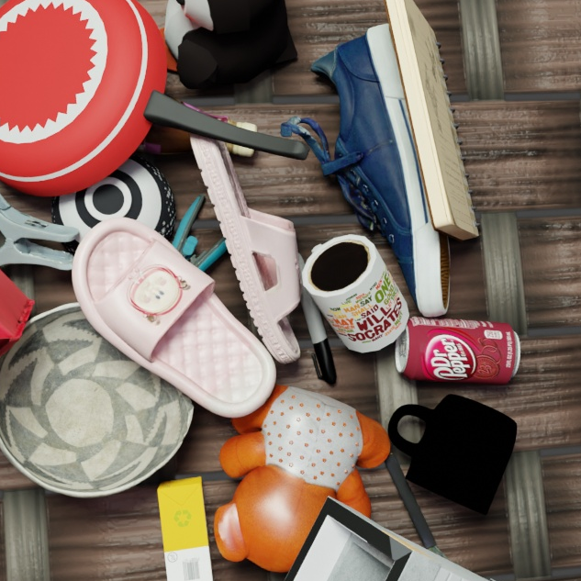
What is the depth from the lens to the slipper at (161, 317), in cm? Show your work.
Edge pixels: (80, 242), (267, 400)
Actual span parallel to the image plane ≈ 22.2 cm
Apparent span = √((267 − 80)² + (400 − 242)²) = 245 px
Focal length ≈ 840 px
Distance from the camera = focal length × actual span / apparent span = 840 × 22.2 / 245 = 76.1 cm
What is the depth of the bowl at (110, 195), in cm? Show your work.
Edge pixels: (51, 201), (175, 206)
Actual span parallel to the image plane ≈ 11.9 cm
Apparent span = √((175 − 51)² + (206 − 201)²) = 124 px
Distance from the camera = focal length × actual span / apparent span = 840 × 11.9 / 124 = 80.6 cm
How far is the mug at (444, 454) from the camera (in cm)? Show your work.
Edge pixels: (390, 418), (506, 470)
Actual span parallel to the image plane ≈ 12.4 cm
Apparent span = √((506 − 390)² + (470 − 418)²) = 127 px
Distance from the camera = focal length × actual span / apparent span = 840 × 12.4 / 127 = 82.0 cm
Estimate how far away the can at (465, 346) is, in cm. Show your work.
Edge pixels: (395, 347), (520, 355)
Actual span parallel to the image plane ≈ 12.6 cm
Apparent span = √((520 − 395)² + (355 − 347)²) = 125 px
Distance from the camera = focal length × actual span / apparent span = 840 × 12.6 / 125 = 84.7 cm
